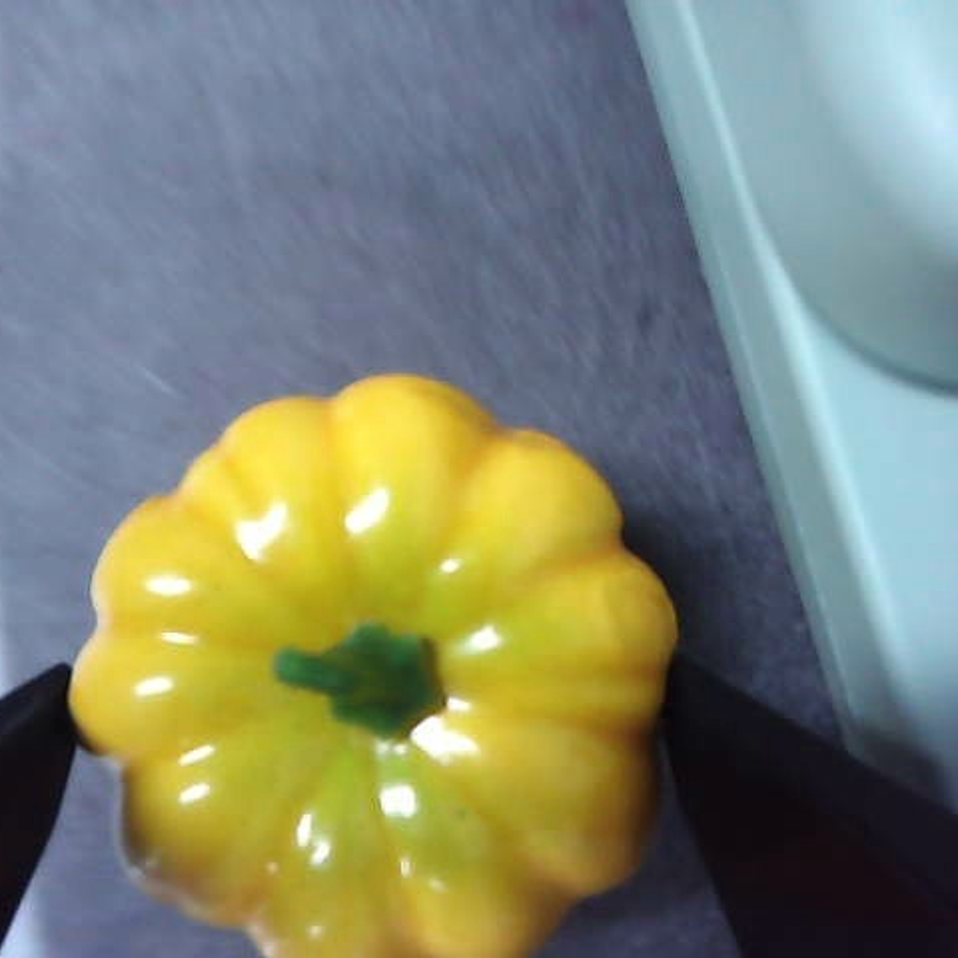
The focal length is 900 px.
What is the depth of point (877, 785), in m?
0.087
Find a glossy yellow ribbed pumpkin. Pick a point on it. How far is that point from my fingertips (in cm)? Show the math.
Where the fingertips would meet: at (376, 691), depth ≈ 12.3 cm
Glossy yellow ribbed pumpkin: at (374, 677), depth ≈ 9.7 cm
Forward = object depth − fingertip depth = 9.7 − 12.3 = -2.6 cm
Right of the fingertips ≈ 0.0 cm
Down from the fingertips ≈ -0.8 cm
Total distance = √(forward² + right² + down²) = √((-2.6)² + 0.0² + (-0.8)²) = 2.7 cm
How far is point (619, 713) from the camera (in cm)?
10.0
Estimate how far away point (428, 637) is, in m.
0.102
